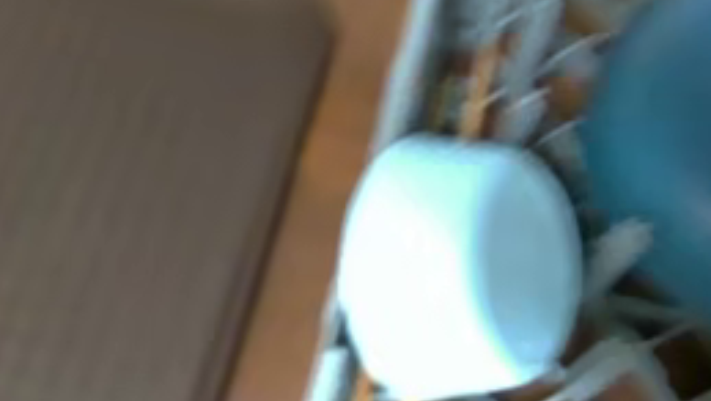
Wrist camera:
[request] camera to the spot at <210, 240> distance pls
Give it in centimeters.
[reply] 47.8 centimeters
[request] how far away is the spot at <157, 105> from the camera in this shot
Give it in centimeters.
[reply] 51.0 centimeters
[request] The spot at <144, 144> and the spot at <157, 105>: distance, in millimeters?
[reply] 26 millimeters
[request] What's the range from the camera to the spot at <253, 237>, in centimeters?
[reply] 47.5 centimeters
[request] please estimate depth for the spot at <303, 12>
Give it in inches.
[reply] 21.1 inches
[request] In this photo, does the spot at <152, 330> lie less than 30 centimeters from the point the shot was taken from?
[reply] no
